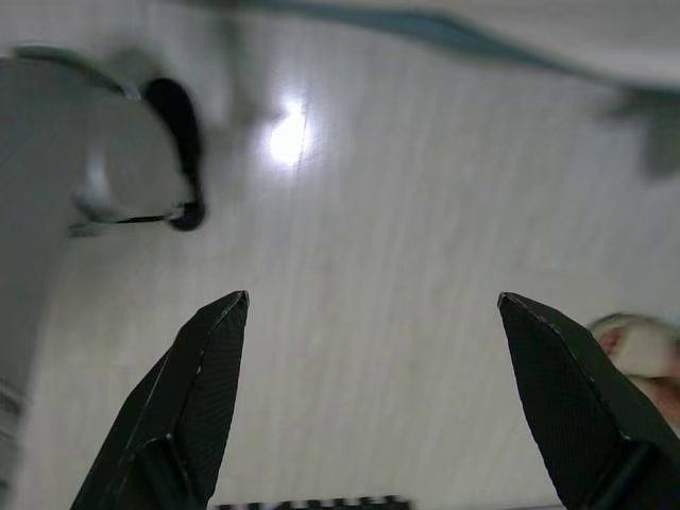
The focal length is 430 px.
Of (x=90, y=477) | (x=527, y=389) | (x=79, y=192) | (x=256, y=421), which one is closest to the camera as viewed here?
(x=90, y=477)

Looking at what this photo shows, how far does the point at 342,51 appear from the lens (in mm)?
551

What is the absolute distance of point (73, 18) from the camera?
0.488 m

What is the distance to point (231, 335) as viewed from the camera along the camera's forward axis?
0.321 feet

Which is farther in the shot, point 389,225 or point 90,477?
point 389,225

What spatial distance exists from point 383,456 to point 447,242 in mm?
435

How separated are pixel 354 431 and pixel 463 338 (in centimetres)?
26.1

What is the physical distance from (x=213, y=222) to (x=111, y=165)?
1.152 ft

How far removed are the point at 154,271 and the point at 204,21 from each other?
0.332m

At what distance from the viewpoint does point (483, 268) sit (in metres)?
0.698

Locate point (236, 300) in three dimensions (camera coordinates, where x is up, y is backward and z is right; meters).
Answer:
(-0.012, -0.107, -0.025)

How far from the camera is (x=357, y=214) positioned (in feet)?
2.087

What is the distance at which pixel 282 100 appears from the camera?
1.832 feet

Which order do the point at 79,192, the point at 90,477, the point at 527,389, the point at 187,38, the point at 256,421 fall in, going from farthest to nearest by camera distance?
the point at 256,421, the point at 187,38, the point at 79,192, the point at 527,389, the point at 90,477

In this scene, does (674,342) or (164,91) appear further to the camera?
(674,342)

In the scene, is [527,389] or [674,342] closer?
[527,389]

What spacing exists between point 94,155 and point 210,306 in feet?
0.601

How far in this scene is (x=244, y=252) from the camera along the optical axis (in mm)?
622

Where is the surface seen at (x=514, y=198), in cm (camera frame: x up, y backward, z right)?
(8.1, -66.1, 27.1)

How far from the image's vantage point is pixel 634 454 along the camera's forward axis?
2.57 inches

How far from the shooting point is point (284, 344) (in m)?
0.689

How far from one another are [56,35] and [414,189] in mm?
477

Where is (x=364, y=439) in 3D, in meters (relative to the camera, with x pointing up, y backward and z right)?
(-0.347, -0.797, 0.050)
